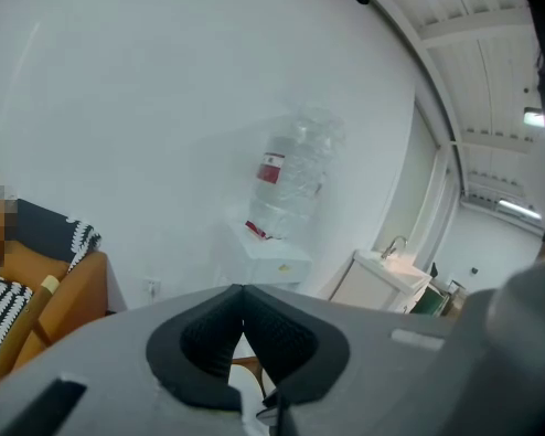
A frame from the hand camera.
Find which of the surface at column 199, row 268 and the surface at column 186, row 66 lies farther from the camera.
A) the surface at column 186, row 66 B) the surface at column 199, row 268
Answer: B) the surface at column 199, row 268
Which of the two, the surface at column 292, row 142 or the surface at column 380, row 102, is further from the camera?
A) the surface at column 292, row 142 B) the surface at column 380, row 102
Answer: B) the surface at column 380, row 102
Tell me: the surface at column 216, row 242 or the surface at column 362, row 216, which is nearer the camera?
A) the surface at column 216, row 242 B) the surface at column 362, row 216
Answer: A) the surface at column 216, row 242
